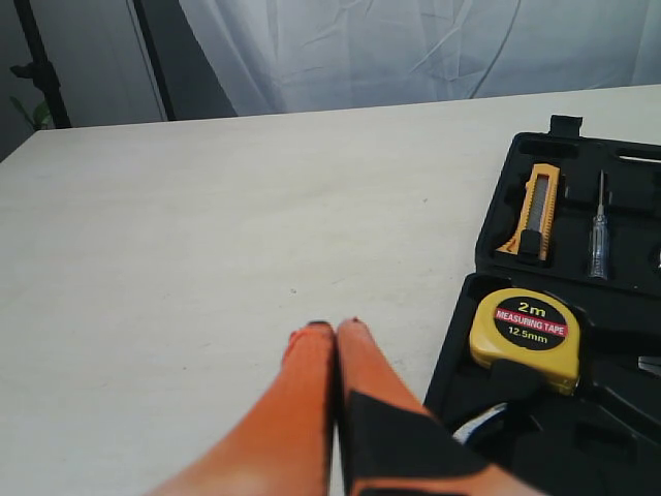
Prompt: what's the forward distance to the case at column 462, row 342 from the fingertips along the gripper's pointing direction
Reply in plain English.
Response: Measured along the approach axis, the fingertips are short of the case at column 462, row 342 by 17.4 centimeters.

Prompt: Looking at the image, how far left or right of the fingertips is the case at column 462, row 342? Reply in plain English.
Response: Seen from the wrist camera, the case at column 462, row 342 is offset from the fingertips by 8.2 centimeters to the right.

